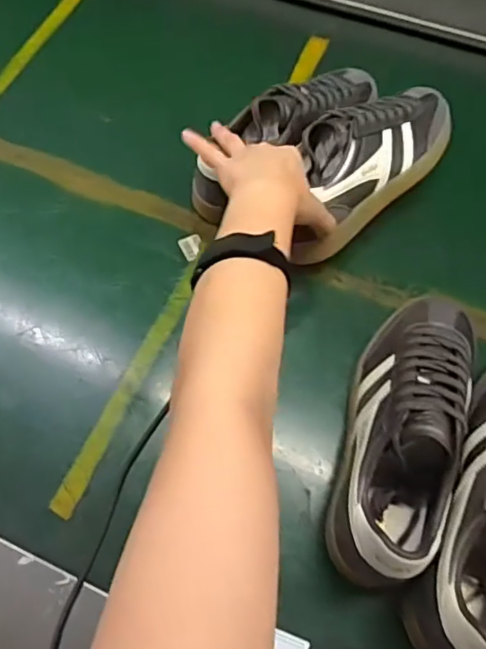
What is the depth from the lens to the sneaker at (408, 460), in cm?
47.2
